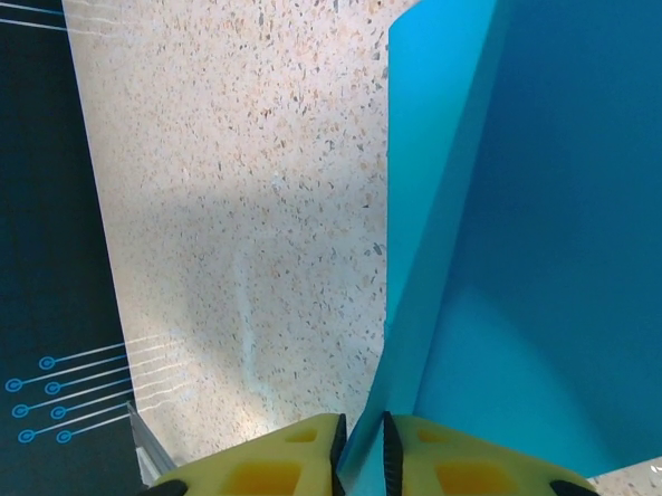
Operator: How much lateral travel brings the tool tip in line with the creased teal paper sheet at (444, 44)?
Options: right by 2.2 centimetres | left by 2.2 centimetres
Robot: right by 2.2 centimetres
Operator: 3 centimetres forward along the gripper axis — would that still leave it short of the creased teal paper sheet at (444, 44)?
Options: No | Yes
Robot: Yes
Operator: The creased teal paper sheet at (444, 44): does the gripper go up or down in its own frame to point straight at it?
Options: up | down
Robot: up
